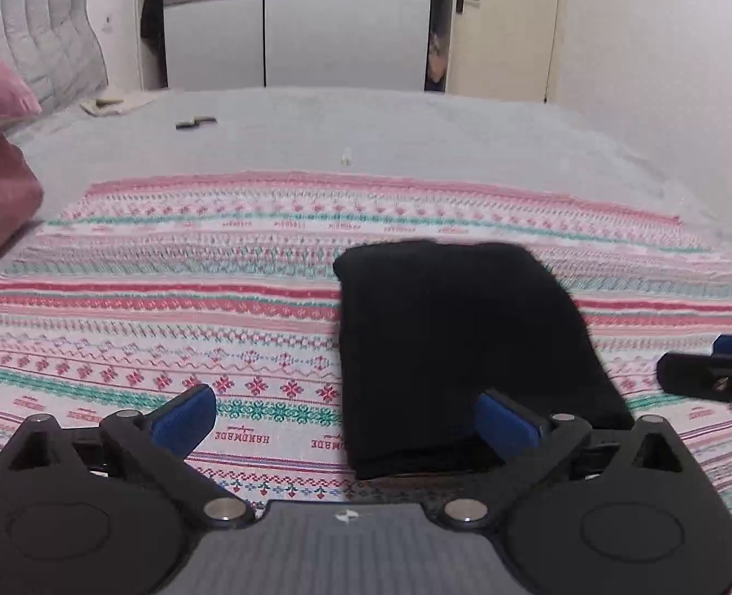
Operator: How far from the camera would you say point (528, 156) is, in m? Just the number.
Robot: 0.760
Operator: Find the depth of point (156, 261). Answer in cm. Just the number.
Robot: 41.0
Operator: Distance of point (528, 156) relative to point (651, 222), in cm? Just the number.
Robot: 28.9
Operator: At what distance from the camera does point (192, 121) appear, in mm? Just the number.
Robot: 883
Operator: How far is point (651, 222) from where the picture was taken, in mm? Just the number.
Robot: 576
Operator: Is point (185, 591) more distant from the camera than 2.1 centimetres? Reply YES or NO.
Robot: YES
